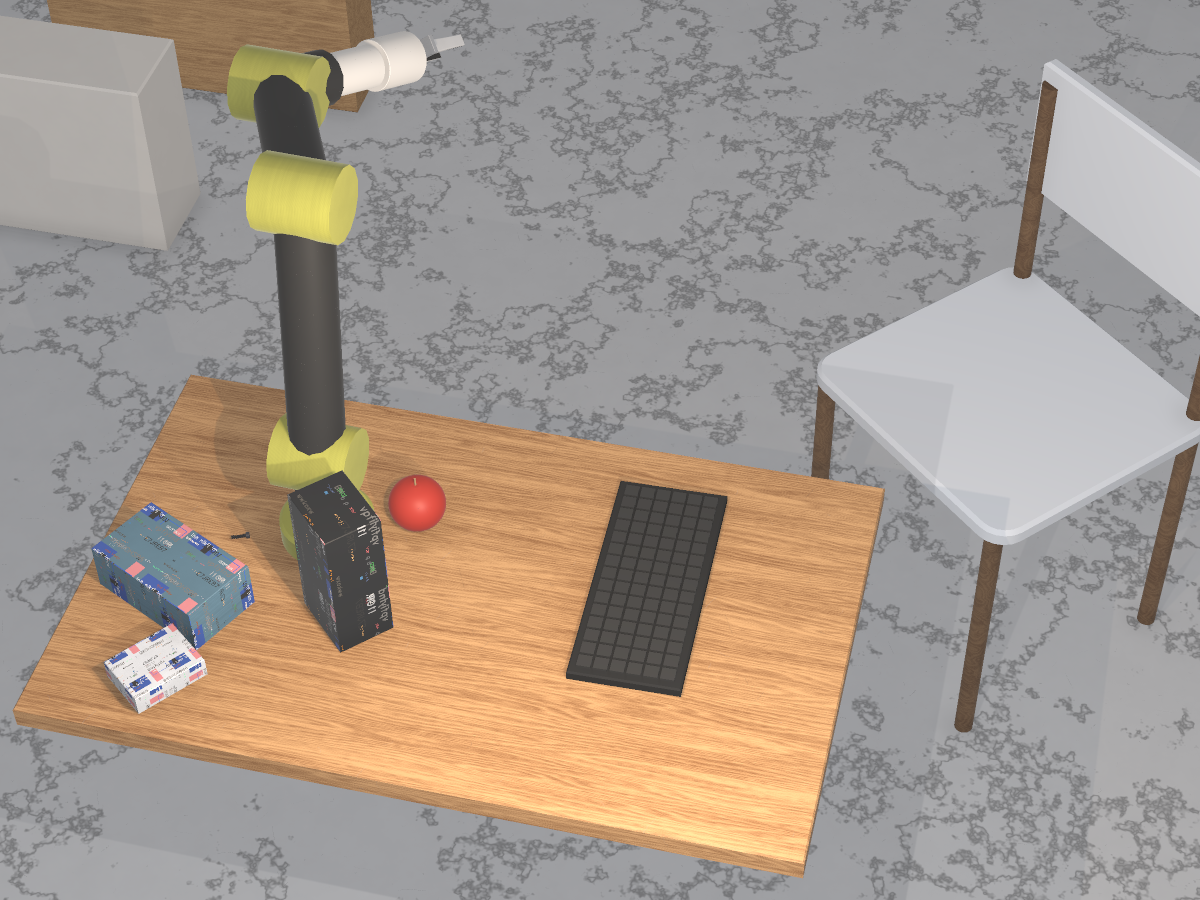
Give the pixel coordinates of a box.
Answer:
[155,668]

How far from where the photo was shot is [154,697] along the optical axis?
2527mm

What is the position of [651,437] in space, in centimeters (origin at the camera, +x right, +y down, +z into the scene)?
(8.9, -2.2, 397.0)

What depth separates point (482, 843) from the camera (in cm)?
338.4

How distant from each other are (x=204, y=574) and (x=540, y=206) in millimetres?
1954

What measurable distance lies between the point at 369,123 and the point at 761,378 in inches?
41.73

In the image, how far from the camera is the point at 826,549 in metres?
2.68

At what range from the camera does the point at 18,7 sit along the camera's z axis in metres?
4.90

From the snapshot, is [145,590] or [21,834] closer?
[145,590]

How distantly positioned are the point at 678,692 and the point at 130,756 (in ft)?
4.21

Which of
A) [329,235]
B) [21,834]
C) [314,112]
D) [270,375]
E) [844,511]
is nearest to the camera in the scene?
[329,235]

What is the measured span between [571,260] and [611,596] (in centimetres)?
176.1

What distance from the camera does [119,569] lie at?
259.7 centimetres

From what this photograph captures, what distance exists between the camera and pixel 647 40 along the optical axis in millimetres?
4786

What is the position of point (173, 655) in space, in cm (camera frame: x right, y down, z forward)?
(-47.5, 22.9, 255.0)

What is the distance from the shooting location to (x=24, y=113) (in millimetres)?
4165

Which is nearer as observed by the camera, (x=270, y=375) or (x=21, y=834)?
(x=21, y=834)

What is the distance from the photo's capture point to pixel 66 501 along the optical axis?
12.732 feet
